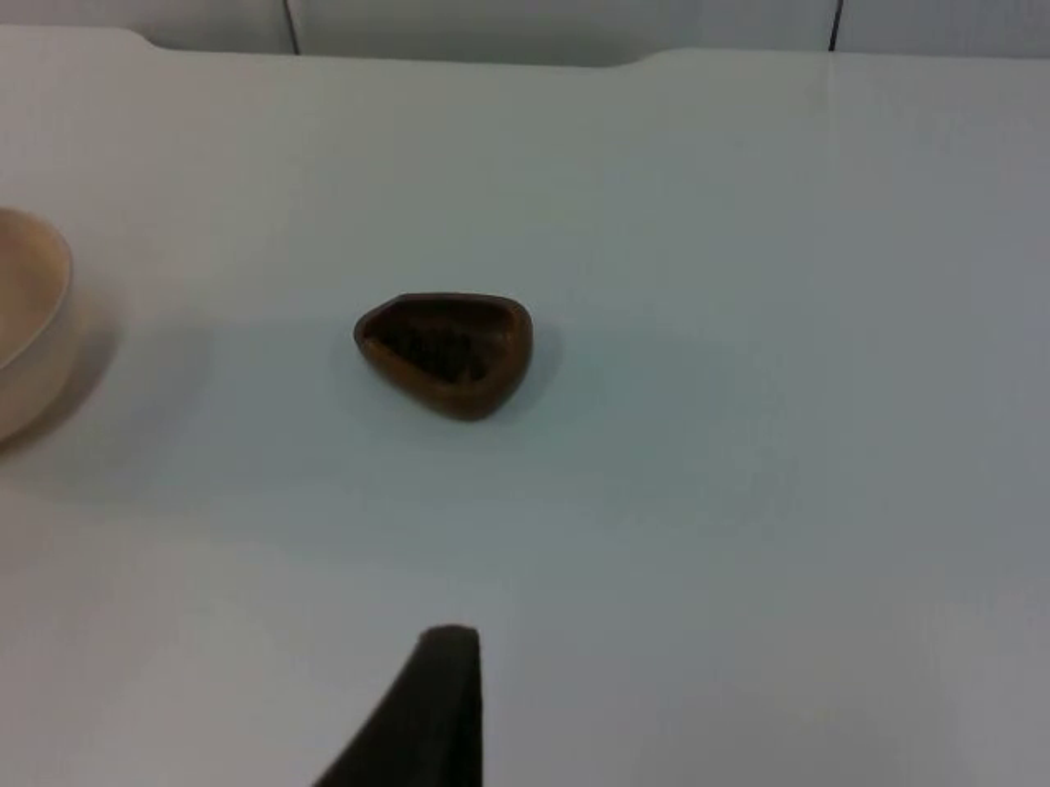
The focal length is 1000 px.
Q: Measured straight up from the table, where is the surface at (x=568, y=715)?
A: 0 mm
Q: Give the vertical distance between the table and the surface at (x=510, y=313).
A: 29 mm
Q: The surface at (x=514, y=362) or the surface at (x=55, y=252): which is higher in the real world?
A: the surface at (x=55, y=252)
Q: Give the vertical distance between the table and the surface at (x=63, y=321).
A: 59 mm
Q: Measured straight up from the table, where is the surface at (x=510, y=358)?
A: 24 mm
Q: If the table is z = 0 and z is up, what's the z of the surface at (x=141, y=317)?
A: 0 mm
